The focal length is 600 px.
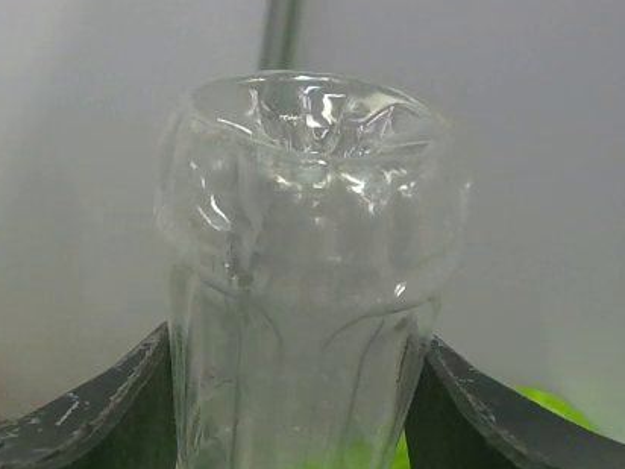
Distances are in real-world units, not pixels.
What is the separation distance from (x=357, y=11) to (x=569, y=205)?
0.27 metres

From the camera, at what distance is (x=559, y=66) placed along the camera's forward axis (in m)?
0.39

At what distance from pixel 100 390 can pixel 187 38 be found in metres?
0.55

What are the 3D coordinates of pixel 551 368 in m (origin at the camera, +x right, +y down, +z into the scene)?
(0.168, 0.094, 0.416)

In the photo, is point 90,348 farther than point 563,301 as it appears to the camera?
Yes

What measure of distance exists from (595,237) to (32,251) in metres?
0.54

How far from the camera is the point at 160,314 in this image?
2.554ft

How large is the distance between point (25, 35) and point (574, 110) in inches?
17.68

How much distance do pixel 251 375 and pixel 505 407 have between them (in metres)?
0.05

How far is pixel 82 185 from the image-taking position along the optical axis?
2.040 ft

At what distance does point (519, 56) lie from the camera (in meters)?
0.41

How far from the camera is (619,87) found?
0.36 meters

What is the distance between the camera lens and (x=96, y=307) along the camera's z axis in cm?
71.7

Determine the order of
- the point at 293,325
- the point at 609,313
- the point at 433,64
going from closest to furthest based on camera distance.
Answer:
1. the point at 293,325
2. the point at 609,313
3. the point at 433,64

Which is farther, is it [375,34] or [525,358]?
[375,34]

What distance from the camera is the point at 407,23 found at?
49.8 cm

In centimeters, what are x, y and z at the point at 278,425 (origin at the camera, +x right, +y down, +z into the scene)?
(-0.7, 4.1, 12.5)

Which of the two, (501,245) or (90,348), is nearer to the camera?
(501,245)

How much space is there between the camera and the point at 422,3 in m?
0.48

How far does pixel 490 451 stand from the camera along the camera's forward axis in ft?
0.25

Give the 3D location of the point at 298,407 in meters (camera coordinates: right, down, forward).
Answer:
(-0.003, 0.037, 0.124)

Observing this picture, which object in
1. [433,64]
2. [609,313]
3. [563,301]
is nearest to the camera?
[609,313]

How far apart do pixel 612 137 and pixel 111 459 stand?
1.186 ft
